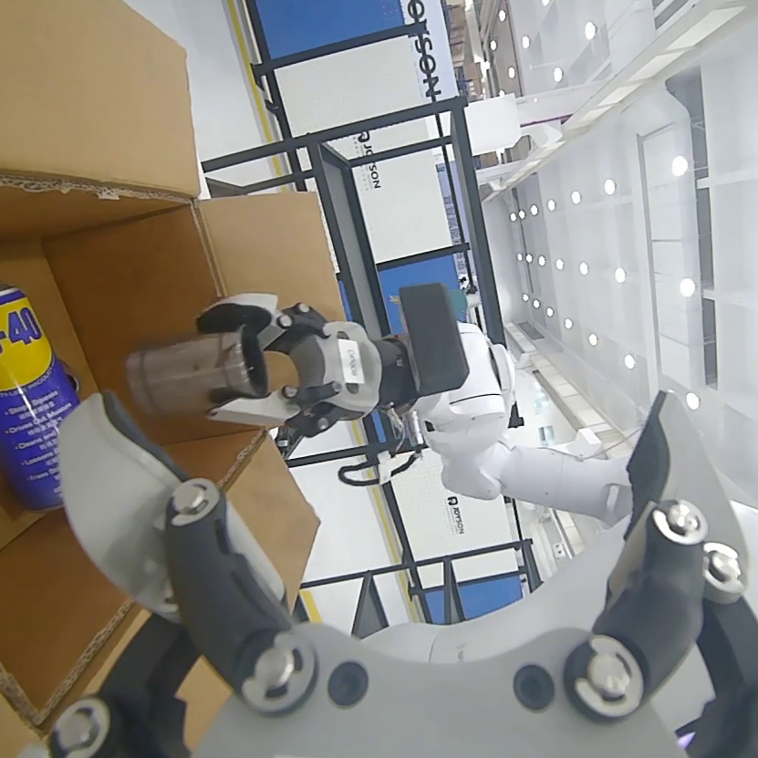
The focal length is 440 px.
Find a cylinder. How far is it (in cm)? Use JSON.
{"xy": [194, 374], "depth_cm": 27.3}
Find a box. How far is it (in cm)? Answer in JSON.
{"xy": [40, 137], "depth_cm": 20.5}
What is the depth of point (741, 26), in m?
4.315
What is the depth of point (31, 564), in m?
0.286
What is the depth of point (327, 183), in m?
0.978
